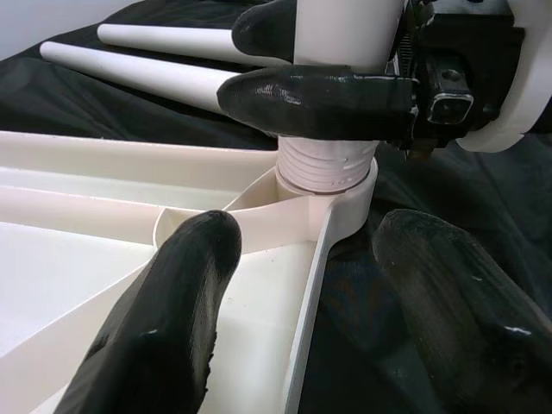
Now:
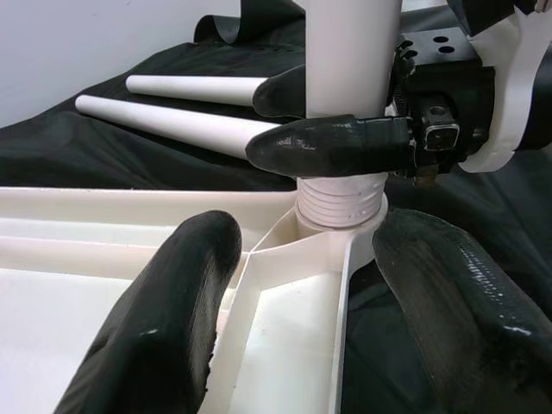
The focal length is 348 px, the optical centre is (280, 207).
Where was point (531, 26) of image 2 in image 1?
out of view
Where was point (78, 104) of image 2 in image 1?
[42, 51]
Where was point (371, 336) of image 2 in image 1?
[349, 301]
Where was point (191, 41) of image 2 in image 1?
out of view
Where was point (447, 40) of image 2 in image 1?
out of view
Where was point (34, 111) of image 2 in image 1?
out of view
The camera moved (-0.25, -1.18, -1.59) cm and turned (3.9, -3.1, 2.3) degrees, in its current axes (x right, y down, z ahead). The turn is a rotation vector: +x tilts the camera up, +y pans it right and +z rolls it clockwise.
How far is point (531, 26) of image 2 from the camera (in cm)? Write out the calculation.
Same point in image 1: out of view, so can't triangulate
Estimated depth ≈ 11.8 cm
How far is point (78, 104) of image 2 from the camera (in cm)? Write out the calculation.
Same point in image 1: (42, 51)
Lens distortion: small
With the camera's turn undone = (42, 51) rotated by (-3.9, 3.1, -2.3) degrees = (69, 92)
Disparity in y = 92 − 104 = -12 px
Pixels from centre = 92 − 207 = -115 px
Depth = (focal length × move down − pixels from centre × move ahead) ÷ disparity = (348 × (-1.18) − (-115) × (-1.59)) ÷ (-12) = (-410.64 − 182.85) ÷ (-12) = -593.49 ÷ (-12) = 49.5 cm
